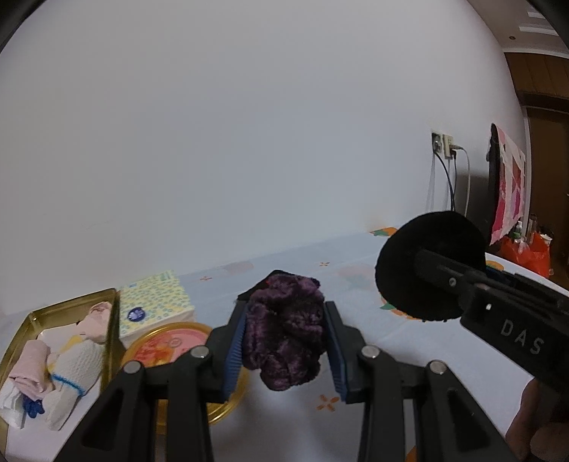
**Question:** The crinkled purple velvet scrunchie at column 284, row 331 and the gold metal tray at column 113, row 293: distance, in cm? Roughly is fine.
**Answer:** 29

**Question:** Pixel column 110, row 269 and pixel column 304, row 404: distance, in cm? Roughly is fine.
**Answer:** 40

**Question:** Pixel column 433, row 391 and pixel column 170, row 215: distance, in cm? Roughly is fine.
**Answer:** 41

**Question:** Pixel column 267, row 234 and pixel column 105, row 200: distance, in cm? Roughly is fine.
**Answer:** 32

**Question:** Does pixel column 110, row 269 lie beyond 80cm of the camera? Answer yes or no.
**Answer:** no

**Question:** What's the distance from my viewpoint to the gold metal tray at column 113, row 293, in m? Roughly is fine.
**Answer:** 0.25

